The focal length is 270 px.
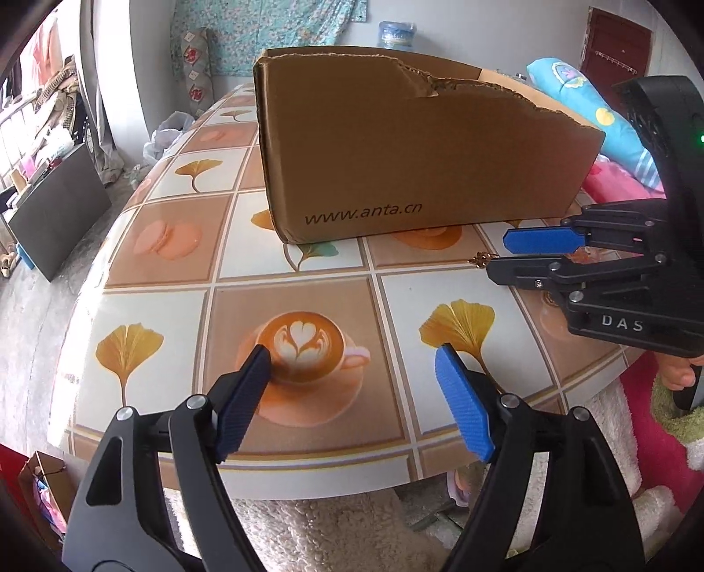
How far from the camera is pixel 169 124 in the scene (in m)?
1.14

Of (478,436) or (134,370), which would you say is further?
(134,370)

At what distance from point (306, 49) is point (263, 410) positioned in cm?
33.7

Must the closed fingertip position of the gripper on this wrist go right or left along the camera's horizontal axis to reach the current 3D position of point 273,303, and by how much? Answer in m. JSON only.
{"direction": "left", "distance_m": 0.044}

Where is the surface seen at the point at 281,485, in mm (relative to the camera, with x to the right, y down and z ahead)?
(-30, 87, 86)

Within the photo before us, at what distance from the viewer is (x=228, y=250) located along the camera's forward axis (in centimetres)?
16.5

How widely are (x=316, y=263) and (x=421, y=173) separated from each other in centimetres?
8.4

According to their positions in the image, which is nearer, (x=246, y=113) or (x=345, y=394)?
(x=345, y=394)

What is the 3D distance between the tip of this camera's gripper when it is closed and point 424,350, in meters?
0.04

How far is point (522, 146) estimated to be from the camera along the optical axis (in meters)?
0.14

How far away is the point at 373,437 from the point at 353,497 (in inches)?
1.35

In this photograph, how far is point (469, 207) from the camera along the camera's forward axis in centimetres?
18.3

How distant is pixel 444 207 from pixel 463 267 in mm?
44

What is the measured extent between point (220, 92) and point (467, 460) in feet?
7.34

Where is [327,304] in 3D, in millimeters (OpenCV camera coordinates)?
(-14, 13, 146)

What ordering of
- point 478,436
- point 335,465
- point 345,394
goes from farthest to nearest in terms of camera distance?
point 345,394, point 335,465, point 478,436

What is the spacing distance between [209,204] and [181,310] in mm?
102

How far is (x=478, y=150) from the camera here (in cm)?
14.1

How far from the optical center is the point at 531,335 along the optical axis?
140mm

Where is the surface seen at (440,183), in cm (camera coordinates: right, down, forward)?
(5.5, -6.2, 15.8)

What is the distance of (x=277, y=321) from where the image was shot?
0.14 m

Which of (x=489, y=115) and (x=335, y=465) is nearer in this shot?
(x=335, y=465)

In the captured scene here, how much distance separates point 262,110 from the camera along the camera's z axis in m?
0.10

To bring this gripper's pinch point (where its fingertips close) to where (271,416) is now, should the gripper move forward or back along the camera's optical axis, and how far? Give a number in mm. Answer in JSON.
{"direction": "back", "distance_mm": 25}

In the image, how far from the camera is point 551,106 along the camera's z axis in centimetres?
19.7

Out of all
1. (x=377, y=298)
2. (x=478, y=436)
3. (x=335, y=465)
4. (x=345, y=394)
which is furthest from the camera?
(x=377, y=298)

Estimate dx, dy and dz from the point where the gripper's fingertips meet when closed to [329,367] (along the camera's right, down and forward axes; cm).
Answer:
(-1.1, 0.7, -0.6)
